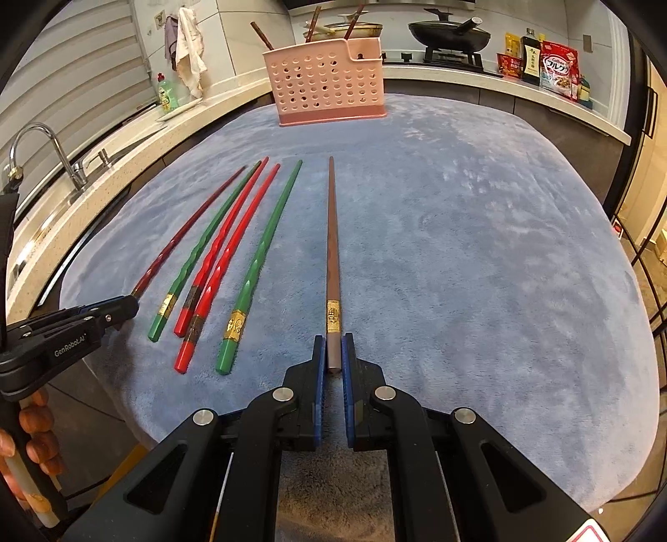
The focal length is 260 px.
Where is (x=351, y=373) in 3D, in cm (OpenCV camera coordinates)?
(0.6, 3.3, 8.8)

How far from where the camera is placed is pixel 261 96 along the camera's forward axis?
0.659m

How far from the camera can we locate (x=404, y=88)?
1.982 ft

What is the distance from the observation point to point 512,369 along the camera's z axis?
11.0cm

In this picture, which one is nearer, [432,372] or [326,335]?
[432,372]

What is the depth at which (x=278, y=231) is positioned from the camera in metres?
0.200

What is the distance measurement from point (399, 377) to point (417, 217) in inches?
4.93

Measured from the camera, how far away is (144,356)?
0.143 m

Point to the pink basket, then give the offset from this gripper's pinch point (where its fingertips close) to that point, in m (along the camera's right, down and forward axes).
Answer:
(329,89), offset (-0.011, -0.336, 0.198)

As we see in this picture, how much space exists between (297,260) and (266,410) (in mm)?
123

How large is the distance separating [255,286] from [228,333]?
0.129 feet

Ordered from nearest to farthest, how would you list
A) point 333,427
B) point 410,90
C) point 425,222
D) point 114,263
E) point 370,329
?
1. point 333,427
2. point 370,329
3. point 425,222
4. point 114,263
5. point 410,90

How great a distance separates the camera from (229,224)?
212 millimetres

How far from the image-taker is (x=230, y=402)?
0.120 m

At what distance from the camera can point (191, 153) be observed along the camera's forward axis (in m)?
0.394

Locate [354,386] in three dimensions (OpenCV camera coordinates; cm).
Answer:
(0.7, 3.5, 8.0)

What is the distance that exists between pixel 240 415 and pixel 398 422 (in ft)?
0.155

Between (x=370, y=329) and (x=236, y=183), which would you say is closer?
(x=370, y=329)
